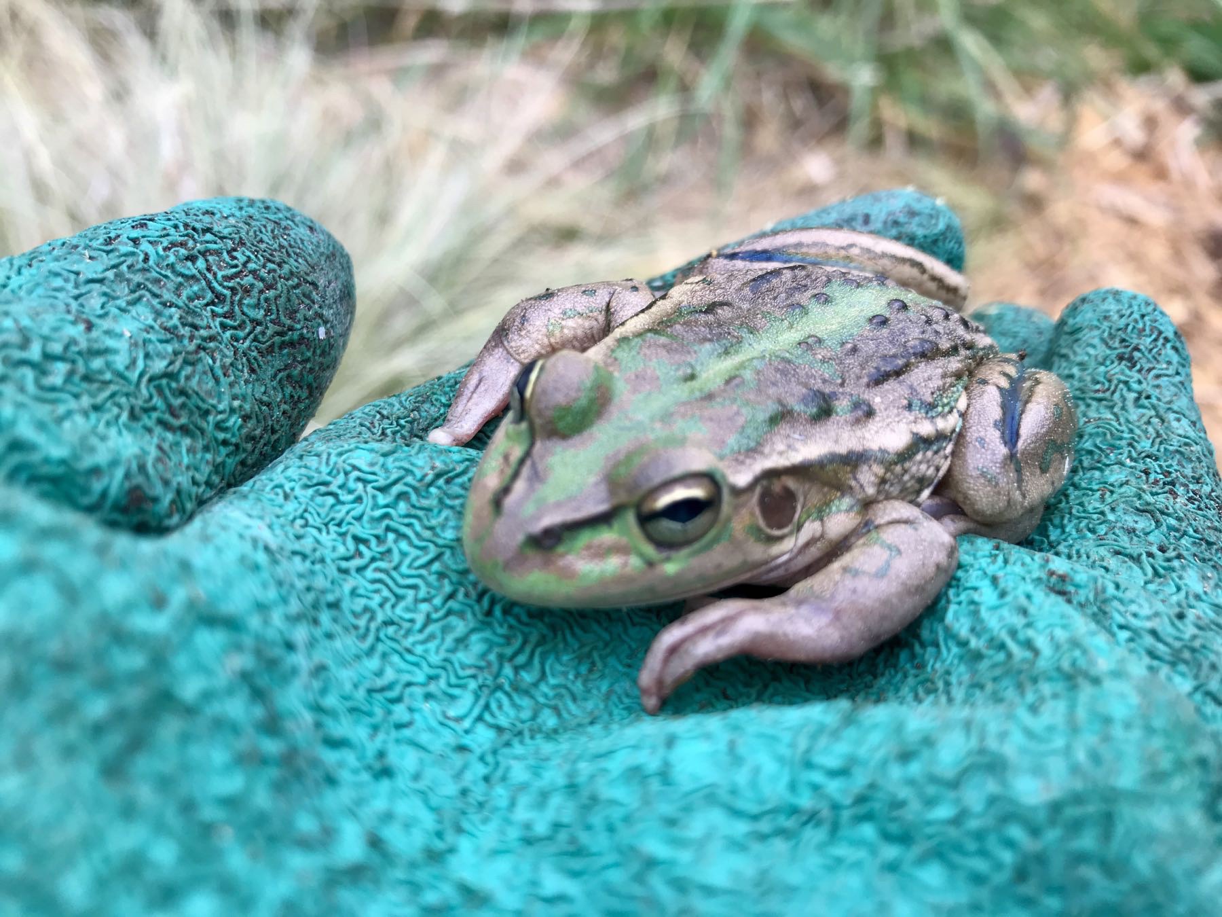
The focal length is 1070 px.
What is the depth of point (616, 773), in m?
0.073
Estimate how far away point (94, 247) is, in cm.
8.8
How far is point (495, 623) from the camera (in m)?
0.086
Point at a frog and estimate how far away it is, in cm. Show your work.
Location: (757, 449)
Edge pixels: (473, 478), (1075, 415)
Size in the image = sqrt((1075 - 473)^2 + (478 - 415)^2) = 605 px
Physical size ≈ 5.2 cm
Depth = focal length * physical size / size in the image = 1070 * 5.2 / 605 = 9.2 cm
